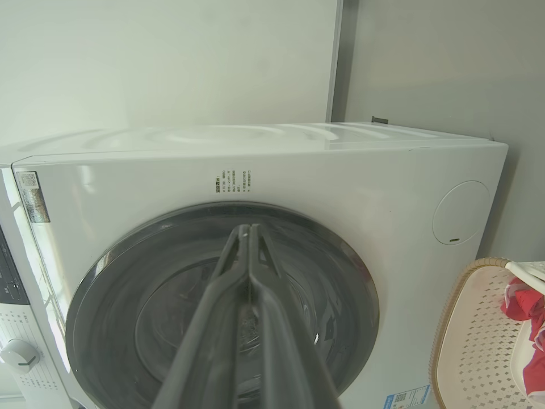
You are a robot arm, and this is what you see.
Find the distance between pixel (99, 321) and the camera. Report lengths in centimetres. Somewhere near 39.1 centimetres.
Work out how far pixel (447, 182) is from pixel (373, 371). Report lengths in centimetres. It's about 40.5 centimetres.
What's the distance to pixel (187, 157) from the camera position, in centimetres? Looks like 36.1 centimetres.
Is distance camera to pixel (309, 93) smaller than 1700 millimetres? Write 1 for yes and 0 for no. 1
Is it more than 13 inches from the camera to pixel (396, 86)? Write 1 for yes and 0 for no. 1
